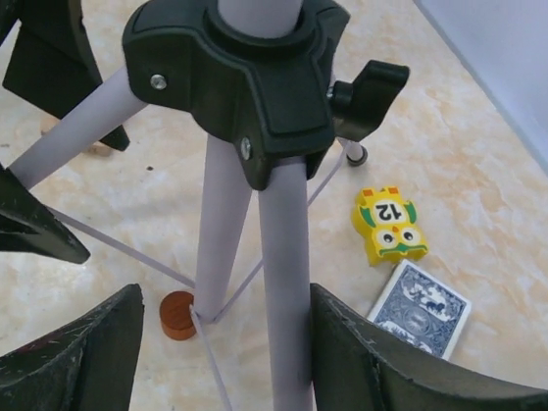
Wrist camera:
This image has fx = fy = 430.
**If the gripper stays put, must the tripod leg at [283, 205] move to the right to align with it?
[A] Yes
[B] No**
[B] No

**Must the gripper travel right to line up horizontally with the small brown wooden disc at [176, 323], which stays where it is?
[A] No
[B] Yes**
[A] No

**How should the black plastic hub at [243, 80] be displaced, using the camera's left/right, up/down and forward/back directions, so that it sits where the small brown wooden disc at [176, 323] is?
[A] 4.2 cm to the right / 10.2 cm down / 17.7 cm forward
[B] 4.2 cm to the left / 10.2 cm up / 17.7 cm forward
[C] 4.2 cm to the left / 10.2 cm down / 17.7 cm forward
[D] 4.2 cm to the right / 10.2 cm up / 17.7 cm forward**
[C] 4.2 cm to the left / 10.2 cm down / 17.7 cm forward

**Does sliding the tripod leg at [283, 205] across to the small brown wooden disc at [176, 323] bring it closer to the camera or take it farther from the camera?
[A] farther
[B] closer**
[A] farther

